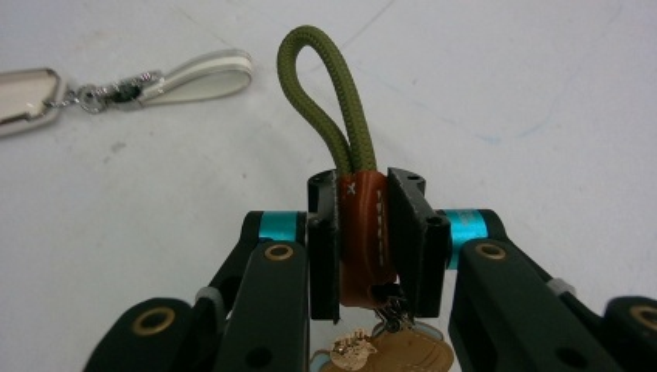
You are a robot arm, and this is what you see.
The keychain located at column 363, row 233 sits 0.091 m from the camera.
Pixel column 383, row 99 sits 0.207 m from the camera.
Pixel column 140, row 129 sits 0.206 m from the camera.
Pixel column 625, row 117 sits 0.194 m from the camera.
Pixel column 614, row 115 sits 0.194 m from the camera.
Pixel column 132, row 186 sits 0.189 m from the camera.
